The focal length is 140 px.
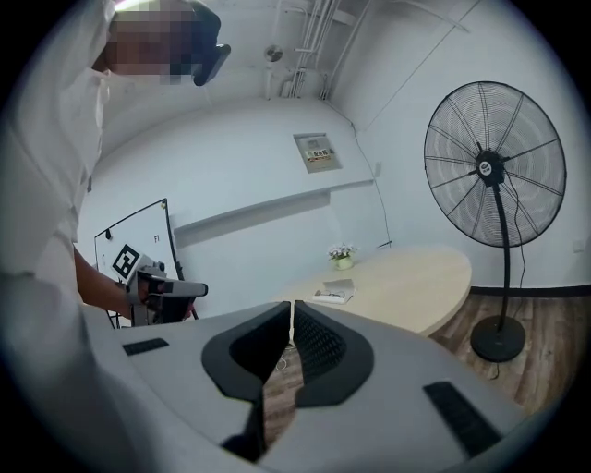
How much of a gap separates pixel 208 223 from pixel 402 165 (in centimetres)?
216.7

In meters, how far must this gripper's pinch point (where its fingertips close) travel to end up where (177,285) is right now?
0.24

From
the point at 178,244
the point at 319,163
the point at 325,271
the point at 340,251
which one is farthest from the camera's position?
the point at 319,163

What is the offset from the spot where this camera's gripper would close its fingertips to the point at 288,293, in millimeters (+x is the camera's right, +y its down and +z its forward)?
(-37, 296, 689)

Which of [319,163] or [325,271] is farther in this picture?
[319,163]

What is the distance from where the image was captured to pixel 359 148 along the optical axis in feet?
5.33

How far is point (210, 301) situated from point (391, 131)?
2.67m

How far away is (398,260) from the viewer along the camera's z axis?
679mm

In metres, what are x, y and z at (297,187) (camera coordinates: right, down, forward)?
(0.019, -0.473, 1.362)

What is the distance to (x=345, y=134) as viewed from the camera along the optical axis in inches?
63.76

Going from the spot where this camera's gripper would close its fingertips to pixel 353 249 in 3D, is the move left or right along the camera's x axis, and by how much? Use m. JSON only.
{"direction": "right", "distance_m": 0.379}

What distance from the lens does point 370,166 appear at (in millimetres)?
1636

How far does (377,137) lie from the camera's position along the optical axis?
136.9 centimetres

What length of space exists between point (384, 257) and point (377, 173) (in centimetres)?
130.1

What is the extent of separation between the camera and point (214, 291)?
1.23 m

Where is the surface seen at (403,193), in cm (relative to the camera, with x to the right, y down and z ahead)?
(123.4, -47.7, 134.2)

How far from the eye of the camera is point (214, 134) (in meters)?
1.27

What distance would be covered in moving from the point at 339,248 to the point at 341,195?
861mm

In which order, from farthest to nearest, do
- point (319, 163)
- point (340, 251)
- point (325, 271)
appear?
point (319, 163), point (325, 271), point (340, 251)

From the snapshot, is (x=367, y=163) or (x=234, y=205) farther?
(x=367, y=163)

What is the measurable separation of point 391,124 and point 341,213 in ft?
3.94

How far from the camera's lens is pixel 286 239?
4.714ft

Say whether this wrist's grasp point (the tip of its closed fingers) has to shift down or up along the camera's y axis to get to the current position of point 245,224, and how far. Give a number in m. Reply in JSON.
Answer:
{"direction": "up", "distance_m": 0.155}

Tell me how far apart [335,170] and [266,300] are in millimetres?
1603

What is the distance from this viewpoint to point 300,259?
143.5 centimetres

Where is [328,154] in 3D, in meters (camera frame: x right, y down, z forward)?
(0.396, -0.982, 1.548)

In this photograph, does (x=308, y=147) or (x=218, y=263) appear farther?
(x=308, y=147)
